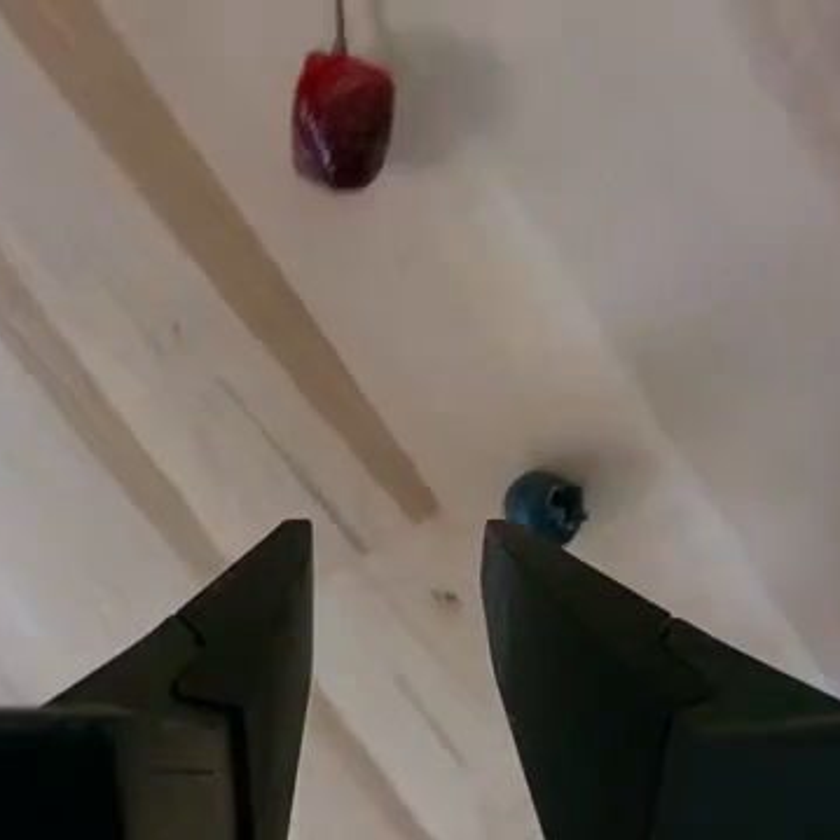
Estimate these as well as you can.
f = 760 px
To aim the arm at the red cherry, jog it 0.4 inches to the left and 2.4 inches up.
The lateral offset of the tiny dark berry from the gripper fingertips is 1.1 inches to the right.
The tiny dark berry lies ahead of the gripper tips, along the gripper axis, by 1.3 inches.
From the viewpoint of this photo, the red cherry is 4.9 inches away.
